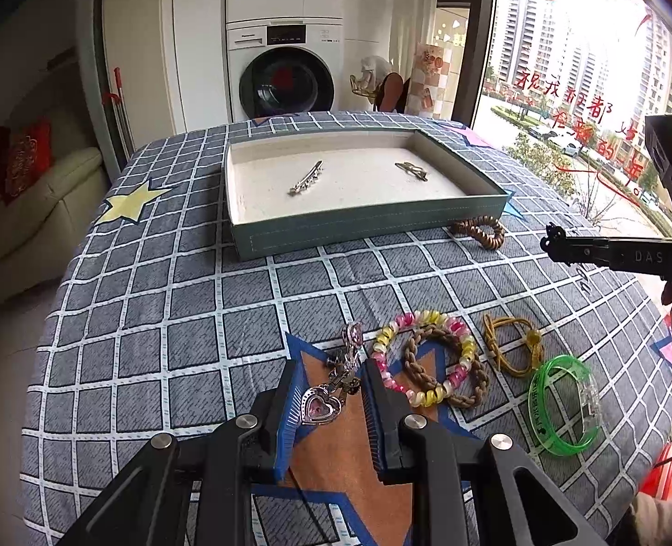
Compute the depth of pixel (369, 413) in camera coordinates. Give it in centimetres. Answer: 8.4 centimeters.
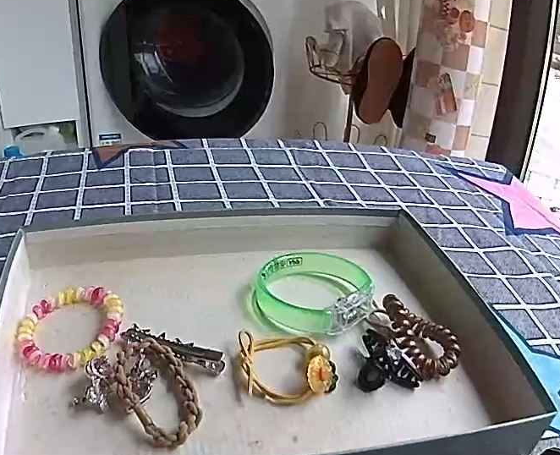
Compute the depth of pixel (244, 299) in camera coordinates. Give it in centimetres. Answer: 33.4 centimeters.
